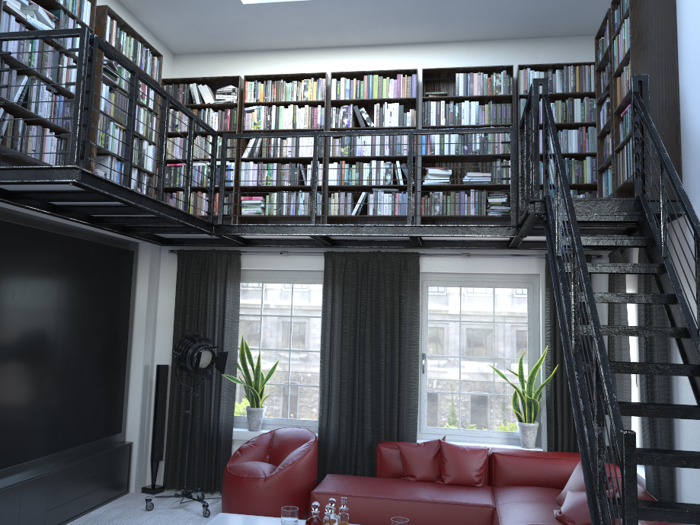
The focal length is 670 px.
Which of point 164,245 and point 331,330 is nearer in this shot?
point 331,330

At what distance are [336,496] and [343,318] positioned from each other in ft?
5.61

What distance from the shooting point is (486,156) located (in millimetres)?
6350

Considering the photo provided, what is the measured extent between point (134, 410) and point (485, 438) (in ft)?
11.2

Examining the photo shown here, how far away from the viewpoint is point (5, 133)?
4.22 metres

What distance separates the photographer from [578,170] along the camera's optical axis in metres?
6.17

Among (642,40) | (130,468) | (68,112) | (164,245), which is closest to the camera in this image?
(642,40)

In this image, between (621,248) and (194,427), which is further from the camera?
(194,427)

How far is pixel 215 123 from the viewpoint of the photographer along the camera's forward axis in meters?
6.79

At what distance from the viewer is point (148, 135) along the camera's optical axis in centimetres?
605

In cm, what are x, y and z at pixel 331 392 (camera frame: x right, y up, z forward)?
(-18, -123, 648)

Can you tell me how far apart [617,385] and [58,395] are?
4.57 m

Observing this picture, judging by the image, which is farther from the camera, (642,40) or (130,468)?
(130,468)

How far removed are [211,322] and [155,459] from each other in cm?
141

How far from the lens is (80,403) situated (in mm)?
5805

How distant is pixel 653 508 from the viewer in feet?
8.76

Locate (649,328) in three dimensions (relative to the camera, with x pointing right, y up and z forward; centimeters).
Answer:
(149, -33, 342)

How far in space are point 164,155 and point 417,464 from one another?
3301 millimetres

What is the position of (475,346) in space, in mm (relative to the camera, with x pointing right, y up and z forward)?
(1211, -805, 6575)

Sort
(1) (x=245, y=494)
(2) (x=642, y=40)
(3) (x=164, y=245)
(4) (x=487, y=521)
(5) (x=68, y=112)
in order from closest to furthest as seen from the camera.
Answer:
(2) (x=642, y=40) → (5) (x=68, y=112) → (4) (x=487, y=521) → (1) (x=245, y=494) → (3) (x=164, y=245)

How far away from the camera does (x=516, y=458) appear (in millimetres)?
5918

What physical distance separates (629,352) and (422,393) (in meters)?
1.94

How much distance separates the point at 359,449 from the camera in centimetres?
644
